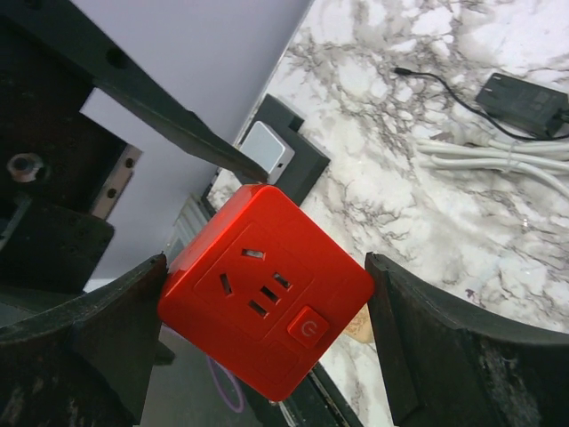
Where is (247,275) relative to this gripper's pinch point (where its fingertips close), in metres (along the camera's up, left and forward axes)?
(-0.001, 0.008, -0.031)

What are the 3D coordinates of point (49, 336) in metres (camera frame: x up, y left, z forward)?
(-0.024, 0.047, 0.068)

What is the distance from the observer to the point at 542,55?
36.0 centimetres

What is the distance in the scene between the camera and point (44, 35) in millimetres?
131

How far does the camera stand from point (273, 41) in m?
0.70

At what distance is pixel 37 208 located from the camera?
6.26 inches

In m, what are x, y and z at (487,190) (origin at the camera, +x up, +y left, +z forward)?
(0.027, -0.217, 0.374)

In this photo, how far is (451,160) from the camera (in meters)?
0.36

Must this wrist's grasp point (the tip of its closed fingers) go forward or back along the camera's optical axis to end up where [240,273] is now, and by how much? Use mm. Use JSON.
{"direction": "back", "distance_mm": 32}

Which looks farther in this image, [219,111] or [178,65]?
[219,111]

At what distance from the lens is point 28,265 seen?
0.542ft

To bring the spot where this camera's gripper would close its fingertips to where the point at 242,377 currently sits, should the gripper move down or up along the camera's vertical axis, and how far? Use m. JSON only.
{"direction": "down", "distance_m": 0.037}

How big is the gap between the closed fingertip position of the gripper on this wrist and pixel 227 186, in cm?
58.9

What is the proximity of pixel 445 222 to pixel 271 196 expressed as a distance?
33.8 cm

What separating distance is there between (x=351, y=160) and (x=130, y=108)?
39.0cm

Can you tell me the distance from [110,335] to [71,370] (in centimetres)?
1.6

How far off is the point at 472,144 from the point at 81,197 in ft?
1.26

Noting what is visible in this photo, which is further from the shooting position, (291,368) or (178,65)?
(178,65)

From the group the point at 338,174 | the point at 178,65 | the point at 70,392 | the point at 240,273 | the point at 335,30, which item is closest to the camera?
the point at 70,392

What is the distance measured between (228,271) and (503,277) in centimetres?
33.6

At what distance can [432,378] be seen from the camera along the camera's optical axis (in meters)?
0.08

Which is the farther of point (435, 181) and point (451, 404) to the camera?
point (435, 181)

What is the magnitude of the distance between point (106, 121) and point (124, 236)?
0.27 m

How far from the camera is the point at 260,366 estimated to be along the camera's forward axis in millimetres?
121

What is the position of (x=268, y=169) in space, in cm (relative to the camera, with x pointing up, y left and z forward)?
(7.5, 3.1, 56.2)

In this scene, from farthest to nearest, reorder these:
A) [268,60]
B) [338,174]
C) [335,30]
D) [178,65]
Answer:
[268,60]
[178,65]
[335,30]
[338,174]

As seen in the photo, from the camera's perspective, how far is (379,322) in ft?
0.42
